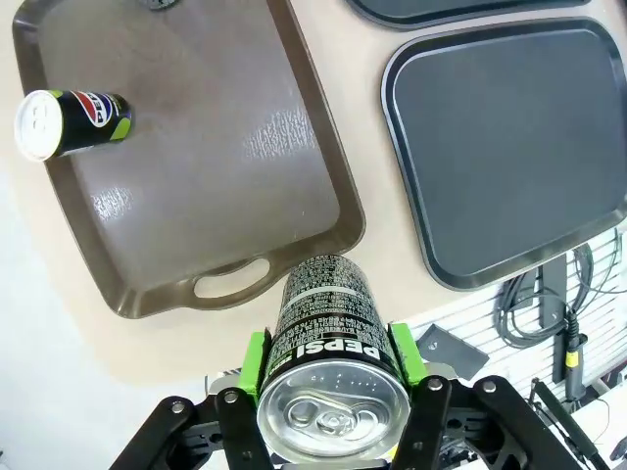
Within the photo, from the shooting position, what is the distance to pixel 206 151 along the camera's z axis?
319 mm

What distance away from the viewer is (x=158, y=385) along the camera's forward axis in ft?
1.352

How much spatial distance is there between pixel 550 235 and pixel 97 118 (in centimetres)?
48.3

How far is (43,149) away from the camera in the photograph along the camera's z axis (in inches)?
7.72

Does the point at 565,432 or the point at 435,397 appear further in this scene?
the point at 565,432

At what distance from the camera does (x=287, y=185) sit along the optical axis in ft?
1.089

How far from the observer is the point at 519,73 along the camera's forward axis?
0.304 metres

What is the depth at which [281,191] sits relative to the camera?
0.334m

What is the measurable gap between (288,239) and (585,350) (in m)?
0.763

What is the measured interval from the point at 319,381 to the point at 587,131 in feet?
1.406

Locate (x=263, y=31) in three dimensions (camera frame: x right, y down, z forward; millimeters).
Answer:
(-46, -190, 284)

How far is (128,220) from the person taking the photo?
33.8 cm

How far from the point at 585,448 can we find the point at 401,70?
60.7cm

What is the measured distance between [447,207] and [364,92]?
0.142 meters

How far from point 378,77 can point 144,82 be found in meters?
0.224

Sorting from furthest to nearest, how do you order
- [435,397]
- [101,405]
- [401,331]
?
[101,405], [401,331], [435,397]

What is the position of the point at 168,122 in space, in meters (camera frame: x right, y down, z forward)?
(-0.138, -0.111, 0.307)

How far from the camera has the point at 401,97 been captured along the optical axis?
0.312 m

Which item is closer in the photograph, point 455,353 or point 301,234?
point 301,234

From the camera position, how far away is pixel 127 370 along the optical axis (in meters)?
0.404

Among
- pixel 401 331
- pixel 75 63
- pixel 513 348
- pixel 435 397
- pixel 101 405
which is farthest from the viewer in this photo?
pixel 101 405

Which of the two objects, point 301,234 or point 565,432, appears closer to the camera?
point 301,234

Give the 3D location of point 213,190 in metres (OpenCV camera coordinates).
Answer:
(-0.096, -0.048, 0.331)
